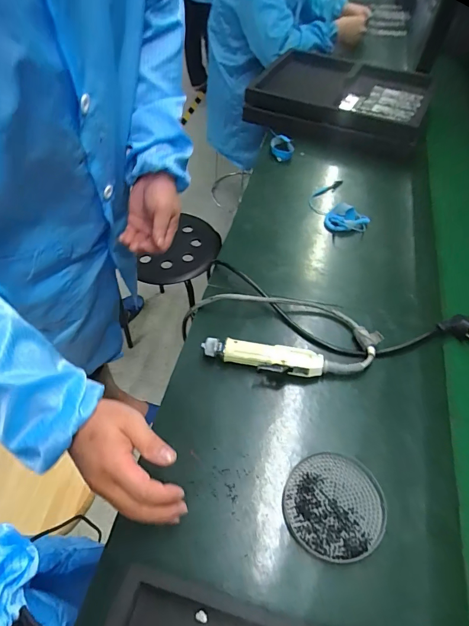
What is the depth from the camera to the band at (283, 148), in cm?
87.3
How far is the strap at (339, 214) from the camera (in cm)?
76.0
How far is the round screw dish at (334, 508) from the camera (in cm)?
44.1
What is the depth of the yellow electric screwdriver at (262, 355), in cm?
54.5
